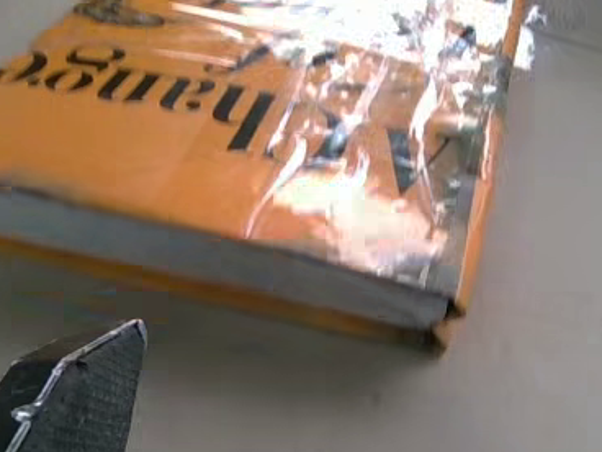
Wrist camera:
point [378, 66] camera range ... 21.6 cm
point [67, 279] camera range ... 19.0 cm
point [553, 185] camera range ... 21.4 cm
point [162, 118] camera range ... 19.6 cm
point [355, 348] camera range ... 17.1 cm
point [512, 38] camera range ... 23.4 cm
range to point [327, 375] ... 16.5 cm
